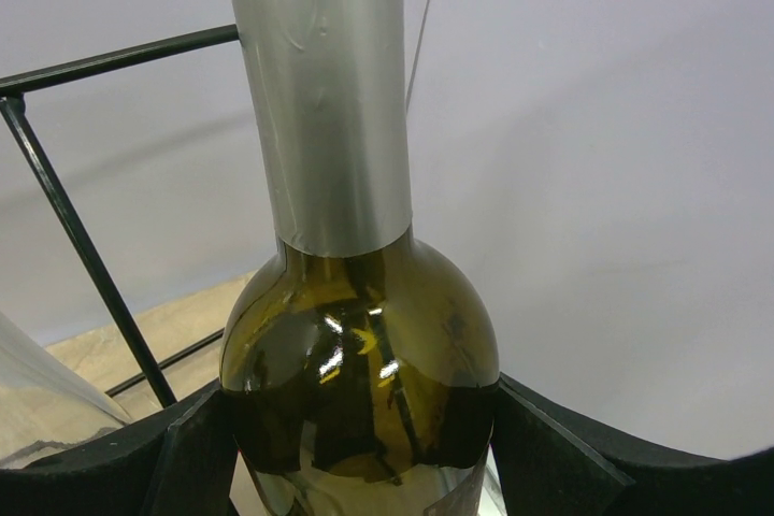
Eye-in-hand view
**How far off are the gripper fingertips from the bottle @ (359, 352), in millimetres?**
It's 51 mm.

